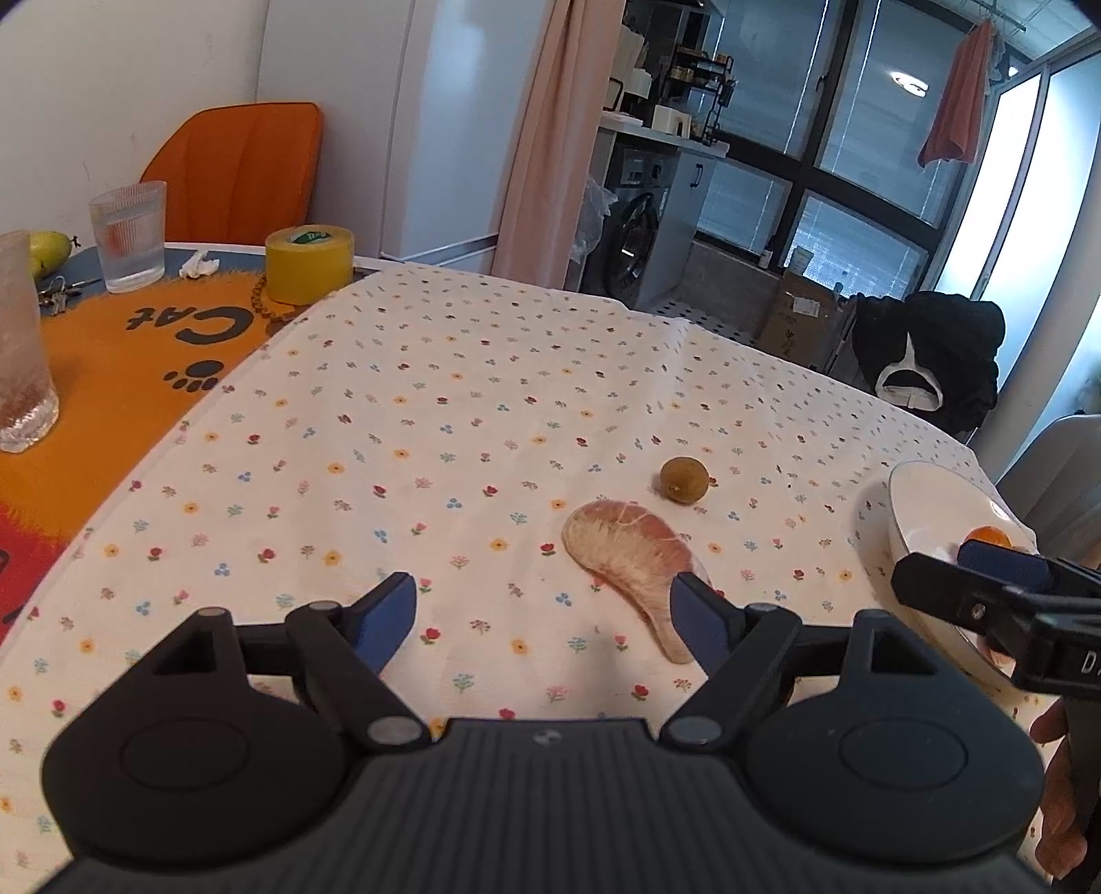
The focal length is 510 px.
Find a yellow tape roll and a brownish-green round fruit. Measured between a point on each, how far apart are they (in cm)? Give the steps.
Yellow tape roll: at (307, 262), depth: about 36.7 cm
Brownish-green round fruit: at (686, 479), depth: about 27.7 cm
Difference in the image plane: about 32.4 cm
Depth difference = 36.7 - 27.7 = 9.0 cm
Distance = sqrt(difference in the image plane^2 + depth difference^2) = sqrt(32.4^2 + 9.0^2) = 33.6 cm
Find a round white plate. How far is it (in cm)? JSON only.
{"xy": [938, 507], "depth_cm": 31.2}
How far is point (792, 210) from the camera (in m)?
2.266
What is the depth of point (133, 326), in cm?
31.9
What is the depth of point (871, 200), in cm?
198.0
